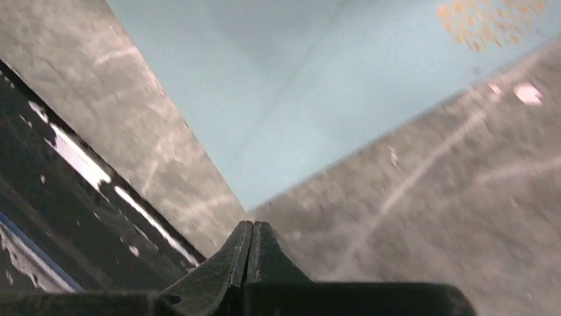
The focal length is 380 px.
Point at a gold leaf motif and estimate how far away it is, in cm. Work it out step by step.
Pixel: (487, 18)
Edge pixels: (438, 13), (541, 13)
Apparent size = 541 - 438 = 103 px
Actual size: about 3.0 cm
Depth = focal length * actual size / apparent size = 380 * 3.0 / 103 = 11.1 cm
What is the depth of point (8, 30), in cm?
15.7
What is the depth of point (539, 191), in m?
0.131
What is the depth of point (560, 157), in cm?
12.6
